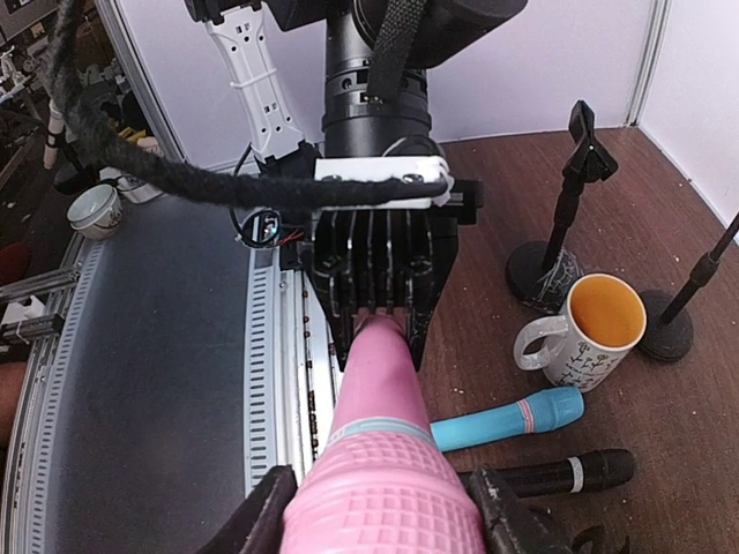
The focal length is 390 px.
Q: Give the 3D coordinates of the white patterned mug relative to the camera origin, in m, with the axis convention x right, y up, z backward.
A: (0.259, -0.060, -0.403)
